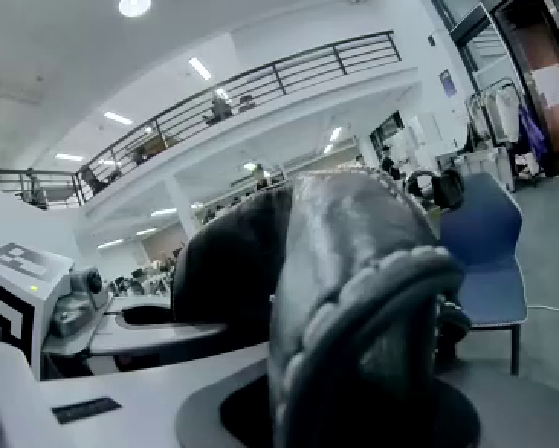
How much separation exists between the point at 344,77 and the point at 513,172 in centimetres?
341.5

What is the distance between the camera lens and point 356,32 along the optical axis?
13.029 feet

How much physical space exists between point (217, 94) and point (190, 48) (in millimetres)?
1392

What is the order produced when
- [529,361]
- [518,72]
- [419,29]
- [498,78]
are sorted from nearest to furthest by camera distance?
[529,361]
[518,72]
[498,78]
[419,29]

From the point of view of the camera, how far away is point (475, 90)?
2663 mm

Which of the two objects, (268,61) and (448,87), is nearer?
(448,87)

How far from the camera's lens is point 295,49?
4159 millimetres

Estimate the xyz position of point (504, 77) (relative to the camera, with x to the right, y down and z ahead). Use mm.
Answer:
(3121, -2204, 1985)

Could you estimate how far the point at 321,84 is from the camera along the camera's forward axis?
153.31 inches

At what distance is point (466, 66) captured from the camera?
2.621 metres

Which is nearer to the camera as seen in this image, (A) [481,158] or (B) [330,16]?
(A) [481,158]

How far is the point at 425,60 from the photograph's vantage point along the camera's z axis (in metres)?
3.279

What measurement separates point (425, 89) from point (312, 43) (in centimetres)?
256.5

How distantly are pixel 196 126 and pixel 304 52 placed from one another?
265.5 cm

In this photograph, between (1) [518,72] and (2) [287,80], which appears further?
(2) [287,80]

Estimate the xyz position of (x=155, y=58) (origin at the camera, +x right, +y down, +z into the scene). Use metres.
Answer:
(-2.911, -3.551, 4.372)

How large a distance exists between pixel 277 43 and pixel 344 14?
168.3cm

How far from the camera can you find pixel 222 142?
431.5 centimetres

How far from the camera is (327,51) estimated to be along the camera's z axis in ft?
13.379

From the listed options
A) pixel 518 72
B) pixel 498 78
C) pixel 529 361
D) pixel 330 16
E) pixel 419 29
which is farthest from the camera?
pixel 330 16

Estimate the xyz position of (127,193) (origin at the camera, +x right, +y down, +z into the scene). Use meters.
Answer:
(-3.210, -0.620, 4.626)

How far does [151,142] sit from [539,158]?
6.923 metres

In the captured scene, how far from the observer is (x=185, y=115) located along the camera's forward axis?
460.1 centimetres
